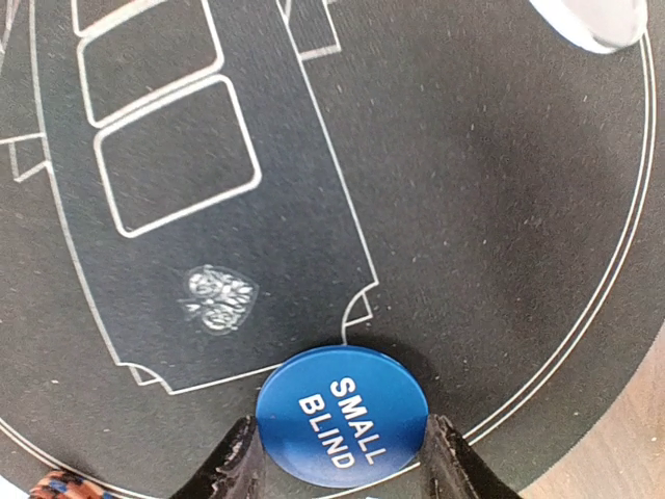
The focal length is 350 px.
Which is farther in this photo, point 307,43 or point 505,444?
point 505,444

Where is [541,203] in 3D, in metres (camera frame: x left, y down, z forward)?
(-0.062, -0.013, 0.095)

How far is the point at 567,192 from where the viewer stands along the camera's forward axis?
0.311ft

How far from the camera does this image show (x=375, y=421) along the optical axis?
0.09m

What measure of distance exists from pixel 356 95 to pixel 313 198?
0.03 metres

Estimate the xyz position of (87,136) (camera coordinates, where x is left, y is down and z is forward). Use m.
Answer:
(0.076, -0.033, 0.085)

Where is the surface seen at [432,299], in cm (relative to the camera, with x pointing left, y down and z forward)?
(-2.7, 1.5, 9.7)

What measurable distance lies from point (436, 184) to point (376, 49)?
0.04 metres

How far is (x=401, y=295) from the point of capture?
9.6 cm

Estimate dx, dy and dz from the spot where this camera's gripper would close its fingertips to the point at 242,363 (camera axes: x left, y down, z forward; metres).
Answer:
(0.029, -0.021, 0.005)

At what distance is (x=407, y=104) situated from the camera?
0.09 meters

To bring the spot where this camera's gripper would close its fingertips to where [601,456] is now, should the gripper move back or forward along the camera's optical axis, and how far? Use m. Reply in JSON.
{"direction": "forward", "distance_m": 0.023}

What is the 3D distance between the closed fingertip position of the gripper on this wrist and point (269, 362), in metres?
0.03

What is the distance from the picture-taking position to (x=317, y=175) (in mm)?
91

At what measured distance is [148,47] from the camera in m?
0.08

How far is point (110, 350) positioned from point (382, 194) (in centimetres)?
9.7

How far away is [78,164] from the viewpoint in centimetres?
8.6

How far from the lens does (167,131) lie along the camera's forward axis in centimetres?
8.7

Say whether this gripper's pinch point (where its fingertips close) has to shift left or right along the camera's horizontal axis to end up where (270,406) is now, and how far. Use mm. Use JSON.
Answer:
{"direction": "left", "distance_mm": 19}

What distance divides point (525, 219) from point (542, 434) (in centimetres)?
8.4

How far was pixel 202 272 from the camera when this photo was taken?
0.09 metres

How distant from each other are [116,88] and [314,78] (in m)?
0.06

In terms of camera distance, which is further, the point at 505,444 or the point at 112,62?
the point at 505,444

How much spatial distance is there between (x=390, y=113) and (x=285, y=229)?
42mm
